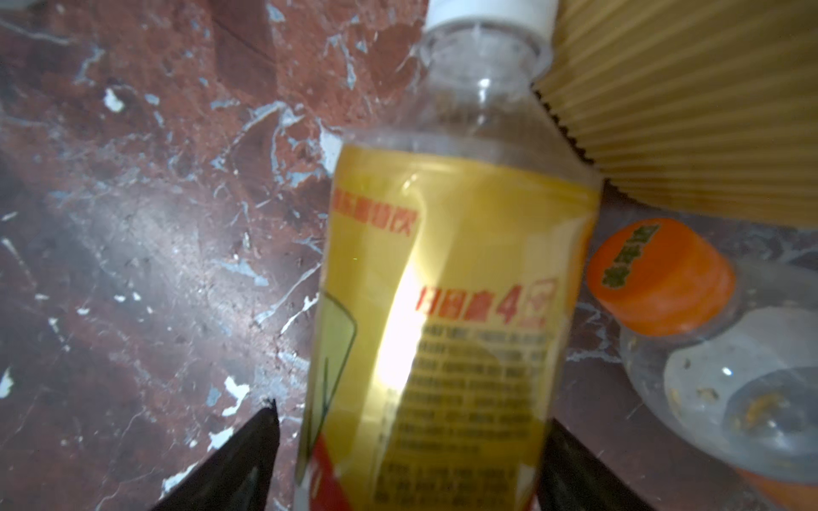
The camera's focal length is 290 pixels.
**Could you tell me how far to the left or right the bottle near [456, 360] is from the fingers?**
0.011 metres to the right

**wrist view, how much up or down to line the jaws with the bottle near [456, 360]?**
0.048 metres up

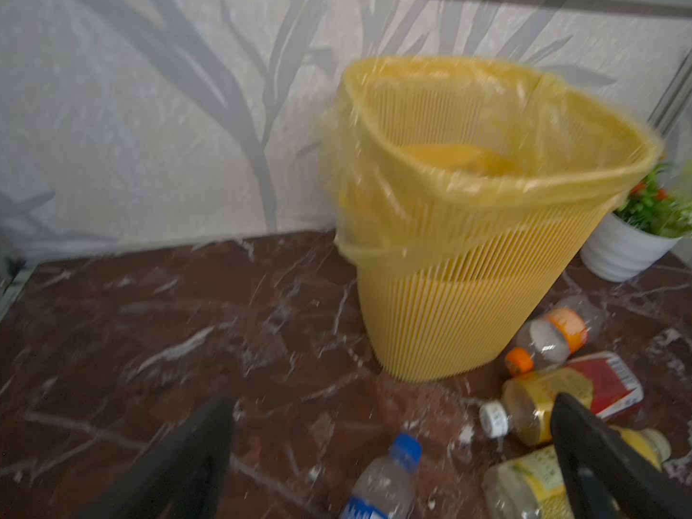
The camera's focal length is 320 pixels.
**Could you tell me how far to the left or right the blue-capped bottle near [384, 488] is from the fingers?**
0.003 metres to the left

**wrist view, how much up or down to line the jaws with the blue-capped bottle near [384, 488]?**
0.234 metres down

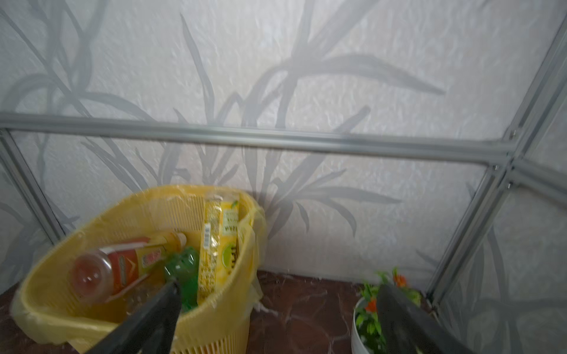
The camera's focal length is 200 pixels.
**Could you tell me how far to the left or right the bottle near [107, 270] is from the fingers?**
0.216 metres to the left

